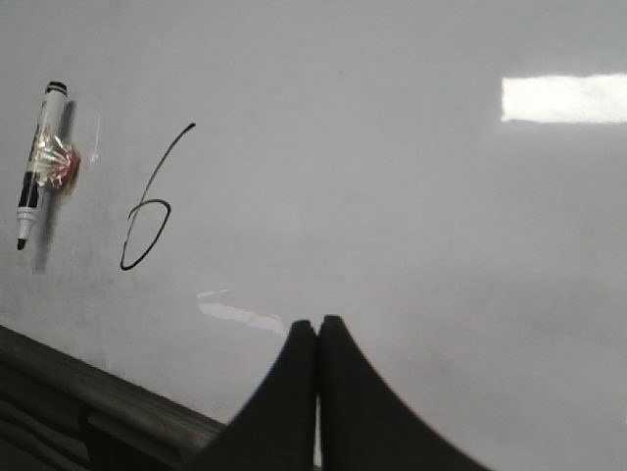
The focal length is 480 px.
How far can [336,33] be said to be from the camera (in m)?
0.293

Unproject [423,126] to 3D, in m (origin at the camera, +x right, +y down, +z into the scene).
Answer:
(0.055, -0.051, 0.249)

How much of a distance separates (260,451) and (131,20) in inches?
17.01

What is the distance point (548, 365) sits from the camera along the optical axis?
0.194 meters

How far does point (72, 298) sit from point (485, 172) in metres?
0.291

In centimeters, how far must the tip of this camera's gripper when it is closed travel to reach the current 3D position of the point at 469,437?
11.8

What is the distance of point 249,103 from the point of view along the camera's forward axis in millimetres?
312

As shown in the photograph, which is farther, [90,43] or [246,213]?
[90,43]

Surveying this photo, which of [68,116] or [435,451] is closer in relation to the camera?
[435,451]

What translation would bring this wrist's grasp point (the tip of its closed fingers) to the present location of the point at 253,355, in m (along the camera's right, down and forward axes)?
(-0.035, 0.039, 0.143)

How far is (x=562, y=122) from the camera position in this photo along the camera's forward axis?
216 mm

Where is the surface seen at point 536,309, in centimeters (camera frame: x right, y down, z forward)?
(9.1, 3.5, 20.1)

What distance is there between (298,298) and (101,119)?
0.244m

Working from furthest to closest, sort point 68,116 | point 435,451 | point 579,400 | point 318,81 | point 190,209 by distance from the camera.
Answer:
1. point 68,116
2. point 190,209
3. point 318,81
4. point 579,400
5. point 435,451

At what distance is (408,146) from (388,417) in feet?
0.635

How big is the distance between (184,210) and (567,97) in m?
0.227

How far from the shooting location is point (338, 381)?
0.084 m

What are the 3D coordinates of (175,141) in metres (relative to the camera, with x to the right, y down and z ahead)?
(-0.099, -0.058, 0.336)

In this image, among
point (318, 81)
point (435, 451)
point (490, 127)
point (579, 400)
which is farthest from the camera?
point (318, 81)

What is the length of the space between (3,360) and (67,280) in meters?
0.077

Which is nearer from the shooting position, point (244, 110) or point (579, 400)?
point (579, 400)

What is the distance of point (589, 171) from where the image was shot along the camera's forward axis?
206mm

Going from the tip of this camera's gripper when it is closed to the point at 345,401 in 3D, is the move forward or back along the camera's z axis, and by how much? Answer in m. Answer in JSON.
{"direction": "back", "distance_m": 0.040}

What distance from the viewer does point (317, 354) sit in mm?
94

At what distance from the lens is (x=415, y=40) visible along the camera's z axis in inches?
10.43

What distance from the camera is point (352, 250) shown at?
9.79 inches

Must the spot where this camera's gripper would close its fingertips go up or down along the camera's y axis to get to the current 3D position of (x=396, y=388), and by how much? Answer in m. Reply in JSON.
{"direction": "down", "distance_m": 0.042}
